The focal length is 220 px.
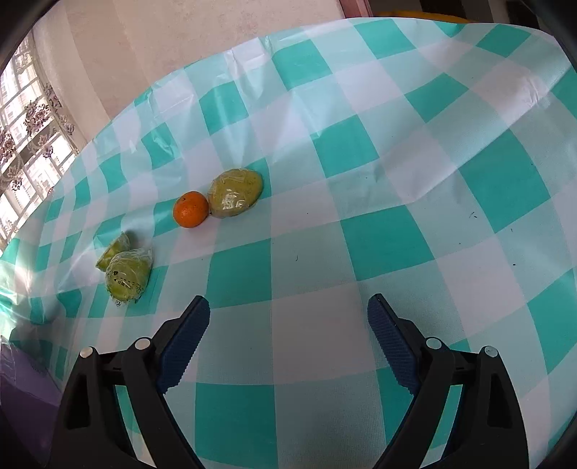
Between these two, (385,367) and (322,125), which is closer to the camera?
(385,367)

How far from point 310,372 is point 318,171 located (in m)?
0.17

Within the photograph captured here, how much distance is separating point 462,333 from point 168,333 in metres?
0.15

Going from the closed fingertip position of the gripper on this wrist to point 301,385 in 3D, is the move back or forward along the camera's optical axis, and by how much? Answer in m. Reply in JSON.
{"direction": "back", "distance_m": 0.026}

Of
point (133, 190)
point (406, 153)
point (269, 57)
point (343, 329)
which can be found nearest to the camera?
point (343, 329)

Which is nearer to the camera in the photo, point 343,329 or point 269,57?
point 343,329

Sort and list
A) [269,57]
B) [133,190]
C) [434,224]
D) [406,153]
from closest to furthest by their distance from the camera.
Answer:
[434,224] → [406,153] → [269,57] → [133,190]

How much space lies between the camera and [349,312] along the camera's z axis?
123 mm

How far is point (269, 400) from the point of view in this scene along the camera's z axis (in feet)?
0.33

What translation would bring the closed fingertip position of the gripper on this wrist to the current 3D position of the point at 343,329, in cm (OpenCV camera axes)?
(2.9, 1.5, -1.2)

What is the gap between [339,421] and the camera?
0.08 m

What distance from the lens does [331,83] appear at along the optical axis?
7.61 inches

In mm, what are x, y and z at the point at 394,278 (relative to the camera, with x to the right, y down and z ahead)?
(65, 25, 127)

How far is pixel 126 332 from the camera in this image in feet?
0.53

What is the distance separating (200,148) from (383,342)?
0.28 meters

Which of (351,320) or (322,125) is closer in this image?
(351,320)

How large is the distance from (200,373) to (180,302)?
67mm

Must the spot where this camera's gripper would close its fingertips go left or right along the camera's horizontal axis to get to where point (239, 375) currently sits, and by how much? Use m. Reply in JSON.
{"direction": "left", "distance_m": 0.032}

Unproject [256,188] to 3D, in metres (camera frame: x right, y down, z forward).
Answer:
(-0.034, -0.052, 0.220)

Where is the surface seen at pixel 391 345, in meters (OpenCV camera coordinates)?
(0.043, 0.045, 0.080)

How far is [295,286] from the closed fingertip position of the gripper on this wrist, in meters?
0.02

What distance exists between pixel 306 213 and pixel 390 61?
20.2 centimetres

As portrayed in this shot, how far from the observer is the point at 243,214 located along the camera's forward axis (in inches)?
8.45

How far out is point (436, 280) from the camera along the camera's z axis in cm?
11.5

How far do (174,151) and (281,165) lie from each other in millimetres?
158

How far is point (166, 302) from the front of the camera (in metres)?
0.17

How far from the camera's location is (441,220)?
0.449ft
